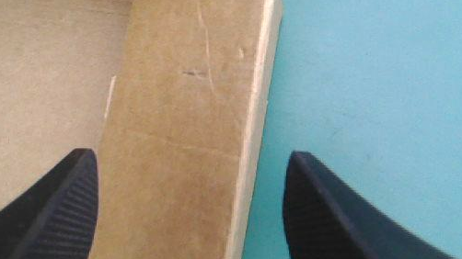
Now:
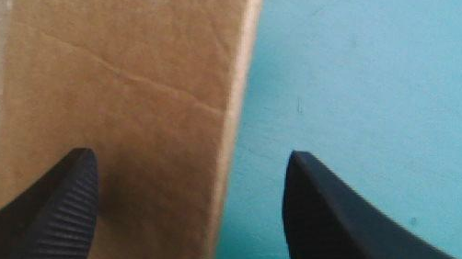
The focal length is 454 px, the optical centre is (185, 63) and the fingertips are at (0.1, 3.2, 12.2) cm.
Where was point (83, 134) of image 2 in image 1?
[151, 188]
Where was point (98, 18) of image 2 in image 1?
[165, 116]
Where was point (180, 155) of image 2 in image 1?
[214, 187]
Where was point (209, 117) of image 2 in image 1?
[231, 161]
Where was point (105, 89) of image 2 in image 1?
[168, 157]
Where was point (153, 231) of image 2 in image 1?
[197, 238]
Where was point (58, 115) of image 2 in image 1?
[135, 180]
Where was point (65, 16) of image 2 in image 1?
[144, 118]
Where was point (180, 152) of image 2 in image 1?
[215, 185]
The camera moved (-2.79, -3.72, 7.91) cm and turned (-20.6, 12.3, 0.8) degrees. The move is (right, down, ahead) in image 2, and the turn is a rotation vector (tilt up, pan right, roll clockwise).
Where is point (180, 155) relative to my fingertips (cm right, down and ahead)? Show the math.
Same point in image 1: (214, 187)
Lens distortion: small
Without the rotation = (214, 187) rotated by (20.6, -12.3, -0.8) degrees = (116, 21)
Disparity in y = 21 - 155 = -134 px
Pixels from centre = 21 - 63 = -42 px
Depth = (focal length · move down - pixels from centre · move ahead) / disparity = (454 · (-3.72) - (-42) · 7.91) / (-134) = (-1688.88 - (-332.22)) / (-134) = -1356.66 / (-134) = 10.1 cm
Right of the camera = (x - centre x) · depth / focal length = (180 - 185) · 10.1 / 454 = -0.1 cm
Down from the camera = (y - centre y) · depth / focal length = (155 - 63) · 10.1 / 454 = 2.0 cm
From the fingertips = (right, down, depth) - fingertips = (-0.1, 2.0, 10.1) - (0.1, 3.2, 12.2) = (-0.2, -1.2, -2.1) cm
Would the fingertips close on that exact spot? no
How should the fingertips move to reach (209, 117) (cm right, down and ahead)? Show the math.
Same point in image 1: (231, 161)
Lens distortion: small
Without the rotation = (231, 161) rotated by (20.6, -12.3, -0.8) degrees = (132, -5)
Disparity in y = -5 - 117 = -122 px
Pixels from centre = -5 - 63 = -68 px
Depth = (focal length · move down - pixels from centre · move ahead) / disparity = (454 · (-3.72) - (-68) · 7.91) / (-122) = (-1688.88 - (-537.88)) / (-122) = -1151 / (-122) = 9.4 cm
Right of the camera = (x - centre x) · depth / focal length = (209 - 185) · 9.4 / 454 = 0.5 cm
Down from the camera = (y - centre y) · depth / focal length = (117 - 63) · 9.4 / 454 = 1.1 cm
From the fingertips = (right, down, depth) - fingertips = (0.5, 1.1, 9.4) - (0.1, 3.2, 12.2) = (0.4, -2.1, -2.8) cm
Would the fingertips close on that exact spot? no
